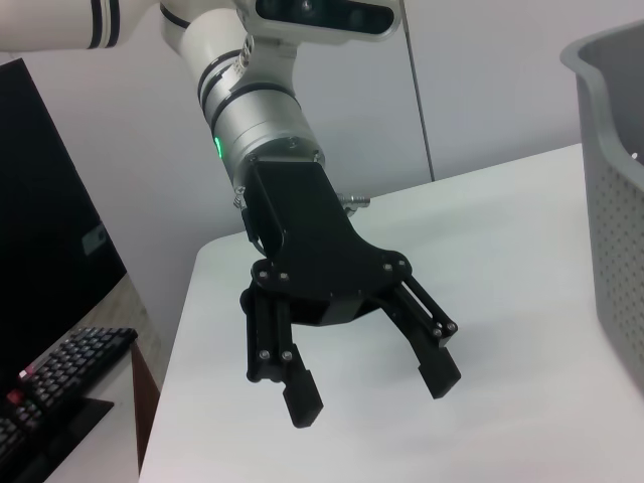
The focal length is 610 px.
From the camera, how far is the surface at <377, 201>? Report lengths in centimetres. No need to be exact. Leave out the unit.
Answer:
69
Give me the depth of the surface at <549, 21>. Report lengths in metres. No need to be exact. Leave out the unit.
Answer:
0.64
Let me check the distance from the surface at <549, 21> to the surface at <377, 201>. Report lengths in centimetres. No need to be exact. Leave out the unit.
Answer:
26
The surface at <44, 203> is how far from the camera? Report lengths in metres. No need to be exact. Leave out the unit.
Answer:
0.80
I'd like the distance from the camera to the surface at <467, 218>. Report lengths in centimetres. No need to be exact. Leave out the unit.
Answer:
60
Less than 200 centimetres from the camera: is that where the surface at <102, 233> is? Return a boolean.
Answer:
True
